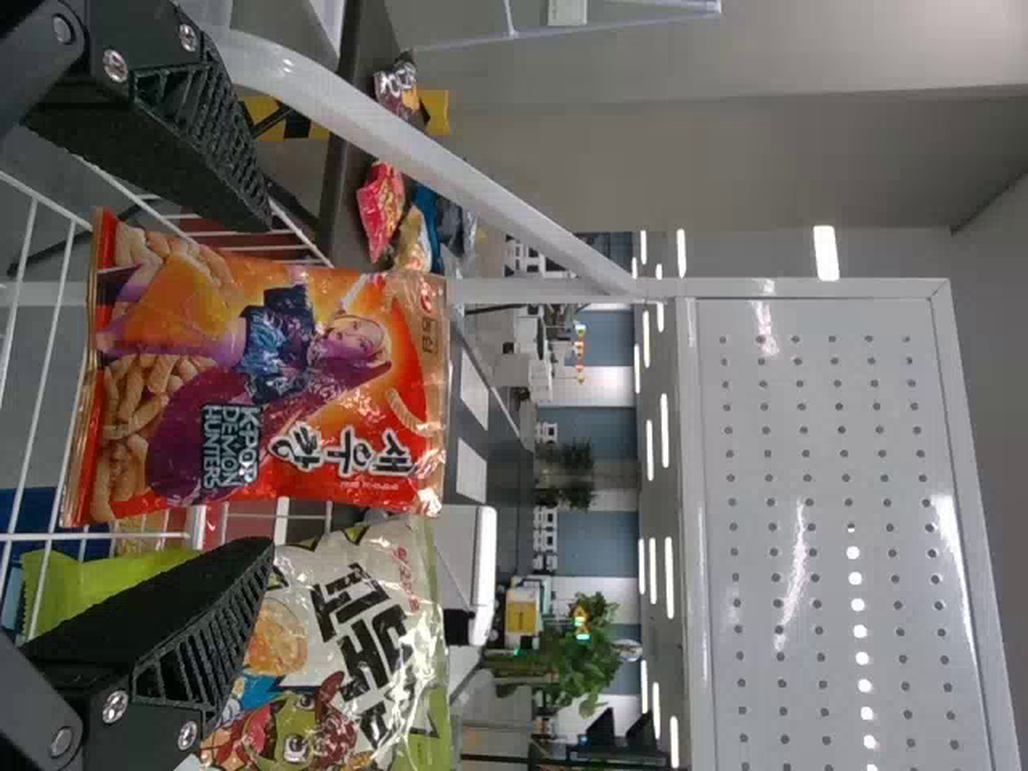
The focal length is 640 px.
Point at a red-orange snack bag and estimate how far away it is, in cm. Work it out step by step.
Location: (248, 378)
Opposite edges: (87, 368), (445, 408)
Span in the image = sqrt((445 - 87)^2 + (408 - 368)^2) = 360 px
Real span ≈ 20.6 cm
Distance = focal length * real span / span in the image = 640 * 20.6 / 360 = 36.6 cm
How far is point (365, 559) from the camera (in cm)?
41.6
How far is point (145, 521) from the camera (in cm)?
40.6
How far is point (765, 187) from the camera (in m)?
2.20
